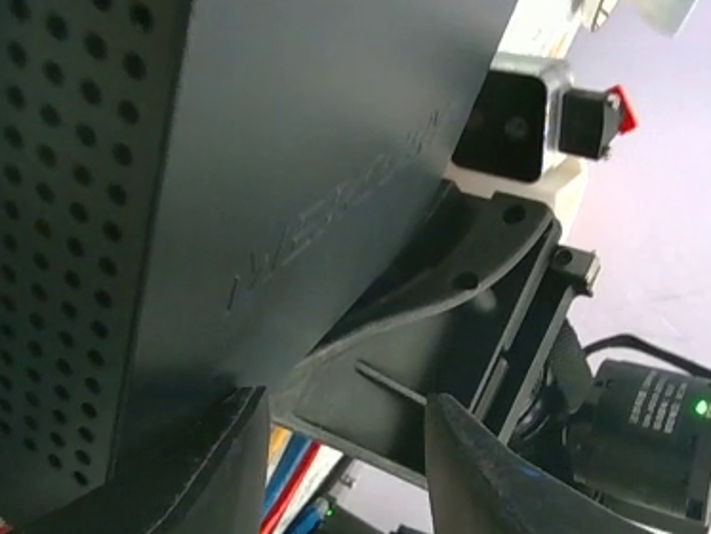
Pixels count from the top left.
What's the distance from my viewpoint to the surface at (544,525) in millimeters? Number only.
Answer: 78
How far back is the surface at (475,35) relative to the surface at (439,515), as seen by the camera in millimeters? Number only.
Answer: 73
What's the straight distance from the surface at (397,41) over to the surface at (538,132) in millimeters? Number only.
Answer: 145
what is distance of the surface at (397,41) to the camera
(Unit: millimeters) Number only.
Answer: 136
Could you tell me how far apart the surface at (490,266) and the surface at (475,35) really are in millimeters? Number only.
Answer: 71
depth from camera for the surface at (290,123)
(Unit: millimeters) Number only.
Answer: 108
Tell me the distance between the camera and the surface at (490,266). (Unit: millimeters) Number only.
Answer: 230
